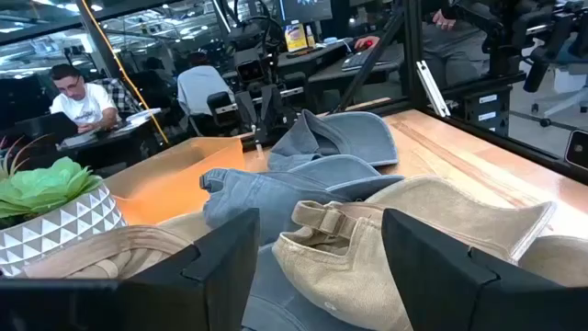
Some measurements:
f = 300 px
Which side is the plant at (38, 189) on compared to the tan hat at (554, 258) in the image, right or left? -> left
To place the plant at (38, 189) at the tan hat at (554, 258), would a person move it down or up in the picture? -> down
